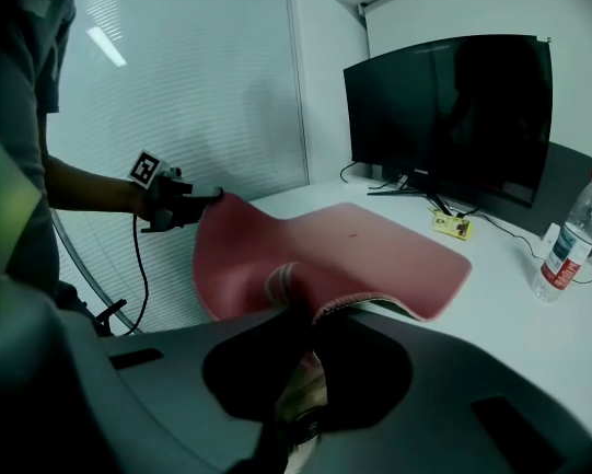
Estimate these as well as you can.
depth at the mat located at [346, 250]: 32.1 centimeters
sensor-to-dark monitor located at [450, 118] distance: 24.6 centimeters
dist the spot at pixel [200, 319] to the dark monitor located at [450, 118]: 129.0 centimeters
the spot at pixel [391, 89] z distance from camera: 33.7 centimeters
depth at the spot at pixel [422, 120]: 31.2 centimeters
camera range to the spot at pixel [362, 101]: 44.7 centimeters
